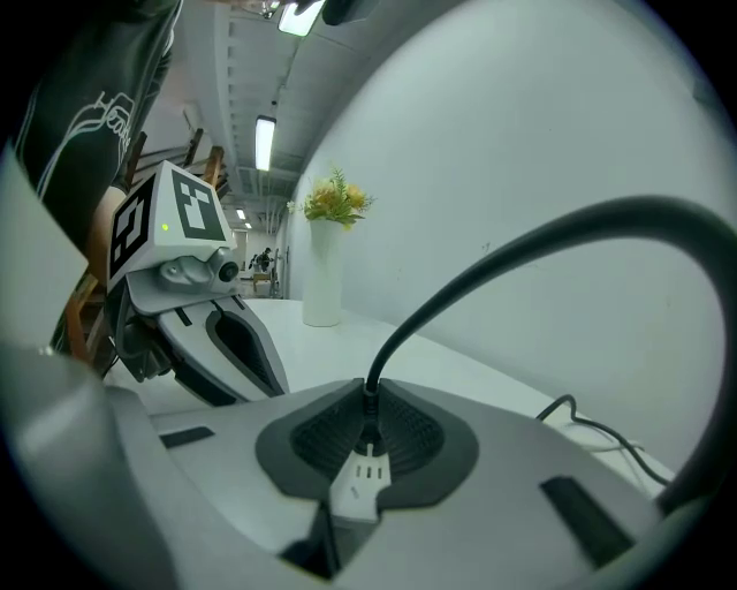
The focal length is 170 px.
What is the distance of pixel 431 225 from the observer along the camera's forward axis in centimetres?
40.2

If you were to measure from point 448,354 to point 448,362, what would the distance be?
34mm

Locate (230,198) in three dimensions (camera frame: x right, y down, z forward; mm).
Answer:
(-3203, -2204, 3074)

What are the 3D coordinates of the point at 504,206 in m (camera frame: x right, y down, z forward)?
(0.248, -0.162, 0.254)

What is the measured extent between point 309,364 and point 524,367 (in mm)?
348

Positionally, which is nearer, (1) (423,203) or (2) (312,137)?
(1) (423,203)

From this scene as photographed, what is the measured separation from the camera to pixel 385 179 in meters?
0.56

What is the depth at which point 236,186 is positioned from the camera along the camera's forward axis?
2.70 metres

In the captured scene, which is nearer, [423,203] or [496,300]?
[496,300]

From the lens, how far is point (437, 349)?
323 mm

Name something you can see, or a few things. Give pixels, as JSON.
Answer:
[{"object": "plug", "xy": [370, 428]}, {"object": "cord", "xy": [496, 265]}]

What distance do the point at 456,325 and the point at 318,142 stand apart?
7.881 ft

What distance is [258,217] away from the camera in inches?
134.14

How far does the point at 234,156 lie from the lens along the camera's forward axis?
188.9 cm

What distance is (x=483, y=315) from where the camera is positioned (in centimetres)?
29.2

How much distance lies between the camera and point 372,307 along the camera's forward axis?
2.002 ft

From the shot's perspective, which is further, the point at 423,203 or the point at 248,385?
the point at 423,203

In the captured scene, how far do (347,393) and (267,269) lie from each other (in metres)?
4.10
